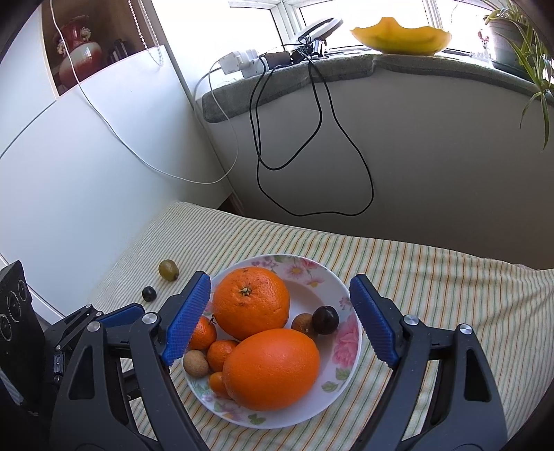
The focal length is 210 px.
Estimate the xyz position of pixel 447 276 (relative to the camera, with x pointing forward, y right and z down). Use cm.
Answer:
(16.5, 17.7, 5.9)

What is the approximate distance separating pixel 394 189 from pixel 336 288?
11.40 inches

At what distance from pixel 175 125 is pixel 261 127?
238 mm

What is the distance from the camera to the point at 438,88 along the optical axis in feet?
0.668

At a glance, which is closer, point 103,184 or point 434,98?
point 434,98

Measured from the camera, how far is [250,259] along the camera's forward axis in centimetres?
23.5

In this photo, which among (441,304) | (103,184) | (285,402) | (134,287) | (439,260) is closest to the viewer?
(285,402)

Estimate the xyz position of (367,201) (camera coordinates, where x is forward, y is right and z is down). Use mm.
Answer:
(431, 192, -40)

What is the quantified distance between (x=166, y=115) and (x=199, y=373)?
540 millimetres

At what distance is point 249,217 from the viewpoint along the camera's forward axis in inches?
28.22

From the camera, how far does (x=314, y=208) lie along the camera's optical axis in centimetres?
52.8

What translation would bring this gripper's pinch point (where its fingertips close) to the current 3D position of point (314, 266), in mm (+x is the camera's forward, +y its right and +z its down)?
(75, 35, 9)

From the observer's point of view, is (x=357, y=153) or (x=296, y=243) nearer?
(x=296, y=243)

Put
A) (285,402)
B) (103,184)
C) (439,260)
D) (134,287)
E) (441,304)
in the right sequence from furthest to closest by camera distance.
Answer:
(103,184)
(134,287)
(439,260)
(441,304)
(285,402)

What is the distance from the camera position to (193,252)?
32.8 cm

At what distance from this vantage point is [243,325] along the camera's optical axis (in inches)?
6.24

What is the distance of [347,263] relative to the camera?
231 millimetres

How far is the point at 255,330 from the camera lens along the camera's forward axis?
0.517 feet

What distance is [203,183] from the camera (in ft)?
1.919

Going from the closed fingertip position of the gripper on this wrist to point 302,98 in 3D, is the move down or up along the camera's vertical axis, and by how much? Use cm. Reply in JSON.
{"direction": "up", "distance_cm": 25.3}

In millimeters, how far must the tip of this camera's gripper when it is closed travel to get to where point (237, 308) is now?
60

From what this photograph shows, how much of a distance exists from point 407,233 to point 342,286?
1.128ft

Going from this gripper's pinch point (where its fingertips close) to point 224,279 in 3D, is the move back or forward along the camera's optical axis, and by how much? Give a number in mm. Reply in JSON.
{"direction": "forward", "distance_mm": 64}

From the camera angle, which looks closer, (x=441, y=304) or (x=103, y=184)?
(x=441, y=304)

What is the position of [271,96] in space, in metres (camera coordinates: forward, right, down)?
(0.362, -0.011, -0.235)

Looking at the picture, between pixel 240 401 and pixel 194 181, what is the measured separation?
1.787ft

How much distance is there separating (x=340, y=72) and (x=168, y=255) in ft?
1.398
